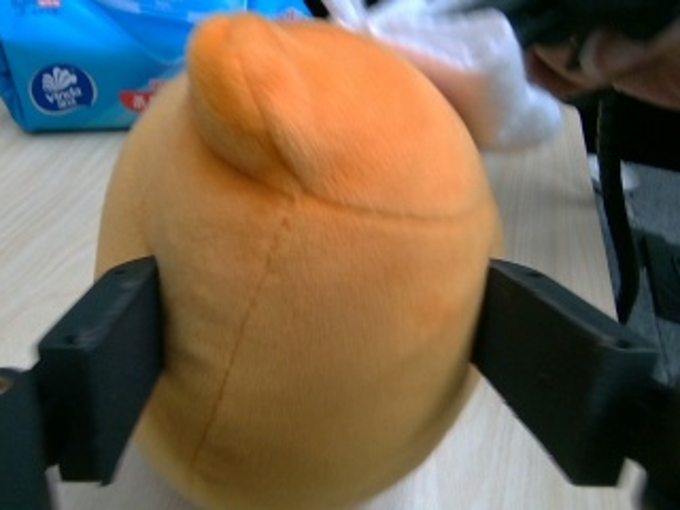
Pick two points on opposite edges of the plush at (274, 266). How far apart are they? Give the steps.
Actual size ≈ 8.1 cm
Edges: (101, 230), (477, 310)
Size in the image = √((477 - 101)² + (310 - 230)²) = 384 px
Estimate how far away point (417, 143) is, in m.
0.079
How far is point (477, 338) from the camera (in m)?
0.096
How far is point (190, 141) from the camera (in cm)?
8.1
